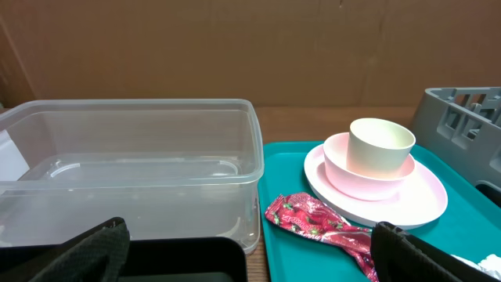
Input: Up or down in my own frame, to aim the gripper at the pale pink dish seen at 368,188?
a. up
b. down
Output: b.
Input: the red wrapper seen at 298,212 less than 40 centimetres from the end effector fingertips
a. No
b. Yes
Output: b.
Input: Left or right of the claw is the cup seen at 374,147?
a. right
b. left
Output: a.
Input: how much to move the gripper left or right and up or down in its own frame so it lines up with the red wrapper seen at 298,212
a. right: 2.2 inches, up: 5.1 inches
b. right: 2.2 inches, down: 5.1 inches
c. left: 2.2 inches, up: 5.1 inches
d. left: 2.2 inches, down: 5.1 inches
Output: b.
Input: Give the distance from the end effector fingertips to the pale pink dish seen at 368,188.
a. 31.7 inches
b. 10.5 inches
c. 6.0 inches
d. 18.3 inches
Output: b.
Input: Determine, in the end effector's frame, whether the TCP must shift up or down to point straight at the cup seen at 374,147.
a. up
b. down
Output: b.
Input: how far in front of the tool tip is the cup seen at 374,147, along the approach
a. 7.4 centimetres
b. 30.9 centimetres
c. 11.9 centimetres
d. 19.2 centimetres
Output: d.
